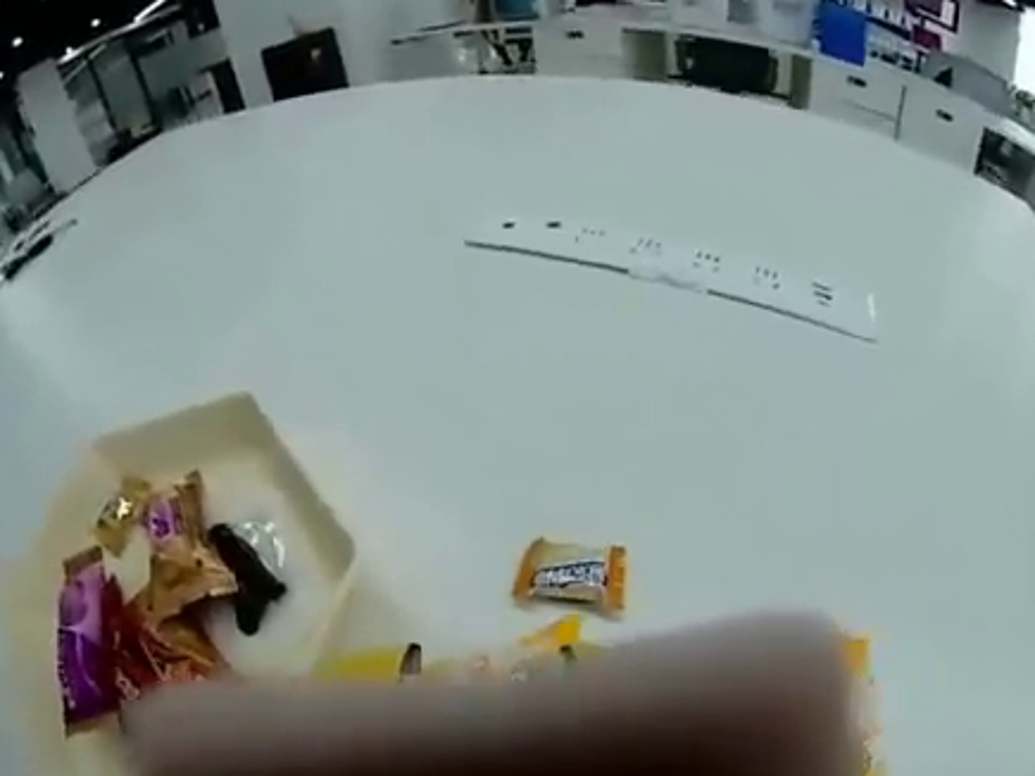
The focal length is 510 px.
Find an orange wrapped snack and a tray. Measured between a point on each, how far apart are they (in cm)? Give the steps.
Orange wrapped snack: at (572, 572), depth ≈ 17.8 cm
Tray: at (277, 467), depth ≈ 21.0 cm
Offset in the image plane ≈ 13.0 cm
Depth offset = 21.0 − 17.8 = 3.2 cm
Distance = √(offset in the image plane² + depth offset²) = √(13.0² + 3.2²) = 13.4 cm
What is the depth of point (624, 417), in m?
0.232
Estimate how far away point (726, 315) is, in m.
0.271
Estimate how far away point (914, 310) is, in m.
0.259
